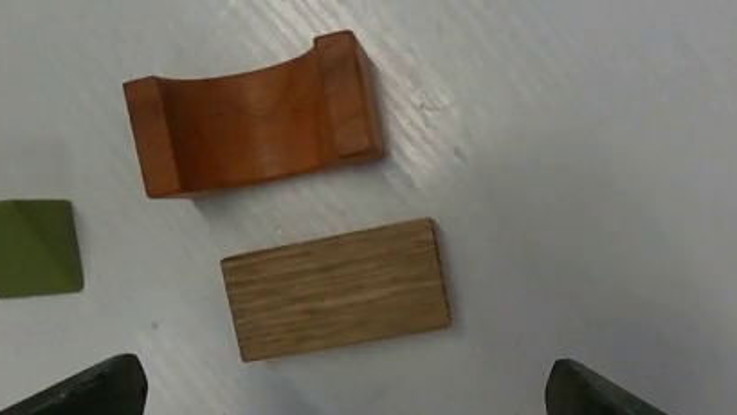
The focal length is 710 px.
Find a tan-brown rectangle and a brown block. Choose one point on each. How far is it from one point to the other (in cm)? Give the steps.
Tan-brown rectangle: pixel (359, 287), depth ≈ 18.9 cm
Brown block: pixel (300, 116), depth ≈ 18.6 cm
Offset in the image plane ≈ 4.8 cm
Depth offset = 18.9 − 18.6 = 0.3 cm
Distance = √(offset in the image plane² + depth offset²) = √(4.8² + 0.3²) = 4.8 cm
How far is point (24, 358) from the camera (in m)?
0.22
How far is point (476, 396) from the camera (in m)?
0.20
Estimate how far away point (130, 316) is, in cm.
21.4
